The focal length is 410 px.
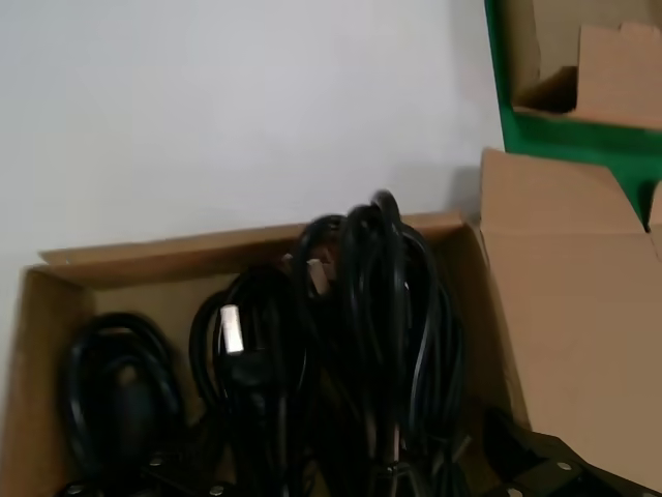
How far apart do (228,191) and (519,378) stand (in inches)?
6.97

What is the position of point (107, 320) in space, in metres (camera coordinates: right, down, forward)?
(-0.102, 0.031, 0.181)

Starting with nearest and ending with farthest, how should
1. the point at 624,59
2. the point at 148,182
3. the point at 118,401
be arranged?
the point at 118,401 → the point at 148,182 → the point at 624,59

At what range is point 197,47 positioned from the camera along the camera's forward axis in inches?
9.39

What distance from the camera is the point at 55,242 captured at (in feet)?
0.668

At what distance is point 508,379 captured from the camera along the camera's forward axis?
18.4 cm

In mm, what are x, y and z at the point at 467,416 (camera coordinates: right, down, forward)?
(68, 84, 204)

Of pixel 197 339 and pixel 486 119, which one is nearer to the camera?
pixel 197 339

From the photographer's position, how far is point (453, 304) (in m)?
0.186

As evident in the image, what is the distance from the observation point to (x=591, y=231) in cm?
25.8

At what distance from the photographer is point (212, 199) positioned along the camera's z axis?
0.741 ft

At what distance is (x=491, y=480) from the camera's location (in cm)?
19.2

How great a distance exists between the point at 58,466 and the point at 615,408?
0.941 ft

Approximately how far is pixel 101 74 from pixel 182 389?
0.177 metres

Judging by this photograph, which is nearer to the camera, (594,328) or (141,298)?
(141,298)

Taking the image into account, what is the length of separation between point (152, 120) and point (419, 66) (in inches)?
6.92

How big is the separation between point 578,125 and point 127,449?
13.94 inches

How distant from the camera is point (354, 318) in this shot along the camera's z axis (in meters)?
0.139

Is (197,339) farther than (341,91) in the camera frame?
No

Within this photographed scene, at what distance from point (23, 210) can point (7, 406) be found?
107mm

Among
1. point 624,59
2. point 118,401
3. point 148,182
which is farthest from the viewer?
point 624,59

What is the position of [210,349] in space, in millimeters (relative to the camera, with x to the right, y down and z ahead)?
(-56, 45, 186)

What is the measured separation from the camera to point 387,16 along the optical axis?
27.6 centimetres
